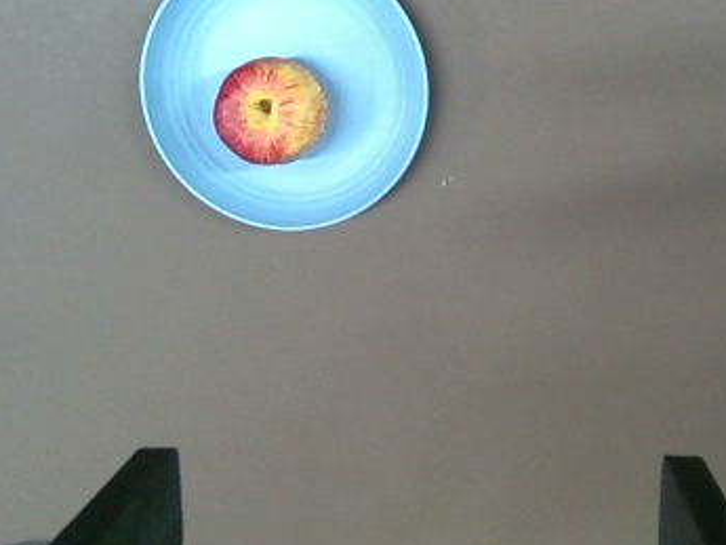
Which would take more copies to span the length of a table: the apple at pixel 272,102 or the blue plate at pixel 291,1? the apple
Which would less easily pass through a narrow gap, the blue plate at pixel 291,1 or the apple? the blue plate
